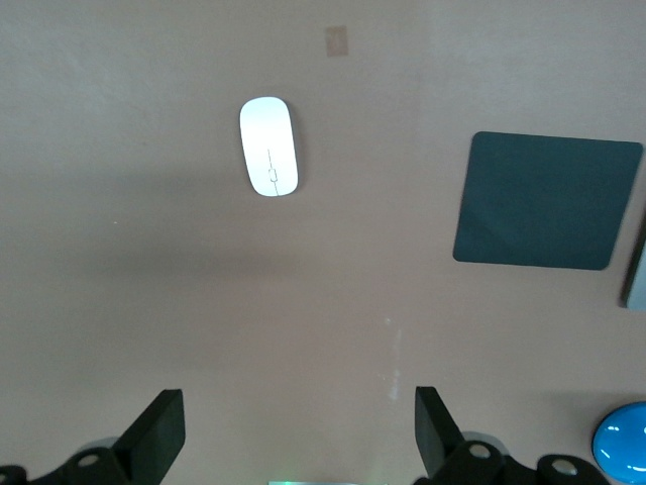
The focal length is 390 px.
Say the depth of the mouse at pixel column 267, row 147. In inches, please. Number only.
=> 17.9
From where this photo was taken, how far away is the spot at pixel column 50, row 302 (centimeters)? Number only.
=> 52.8
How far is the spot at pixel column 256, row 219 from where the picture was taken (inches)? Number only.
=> 19.3
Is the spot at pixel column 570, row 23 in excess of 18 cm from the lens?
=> yep
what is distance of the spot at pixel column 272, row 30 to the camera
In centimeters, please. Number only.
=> 42.3
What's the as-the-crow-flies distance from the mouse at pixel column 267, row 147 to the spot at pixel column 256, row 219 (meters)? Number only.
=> 0.092
